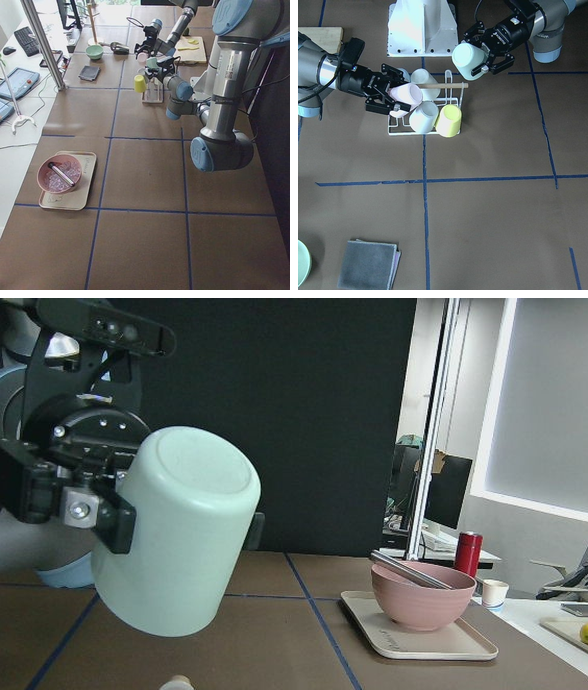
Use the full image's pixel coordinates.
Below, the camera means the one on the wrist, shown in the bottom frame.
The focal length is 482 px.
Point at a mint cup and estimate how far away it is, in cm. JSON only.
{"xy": [175, 527], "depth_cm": 25.5}
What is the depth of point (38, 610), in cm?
77.7
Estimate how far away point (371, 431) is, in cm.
141.0
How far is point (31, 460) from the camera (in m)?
0.262
